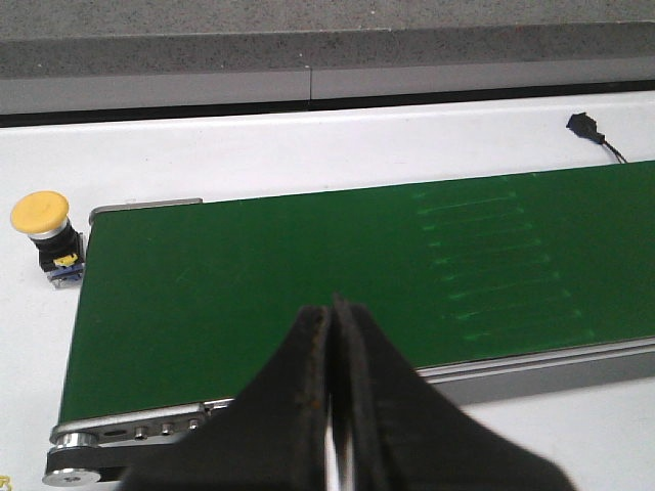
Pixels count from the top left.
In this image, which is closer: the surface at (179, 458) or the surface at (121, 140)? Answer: The surface at (179, 458) is the nearer one.
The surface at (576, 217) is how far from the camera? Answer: About 378 millimetres.
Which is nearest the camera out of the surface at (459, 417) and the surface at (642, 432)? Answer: I'd say the surface at (459, 417).
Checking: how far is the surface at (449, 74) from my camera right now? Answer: About 549 millimetres from the camera.
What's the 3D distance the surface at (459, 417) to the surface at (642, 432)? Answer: The distance is about 358 millimetres.
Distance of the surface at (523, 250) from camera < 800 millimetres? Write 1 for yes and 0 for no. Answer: 1
